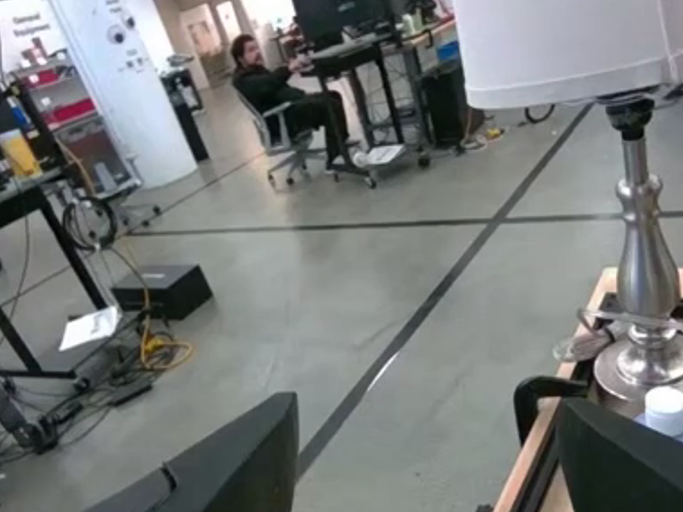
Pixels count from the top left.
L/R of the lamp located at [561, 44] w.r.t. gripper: right
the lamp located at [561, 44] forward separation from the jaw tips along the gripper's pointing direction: 338 mm
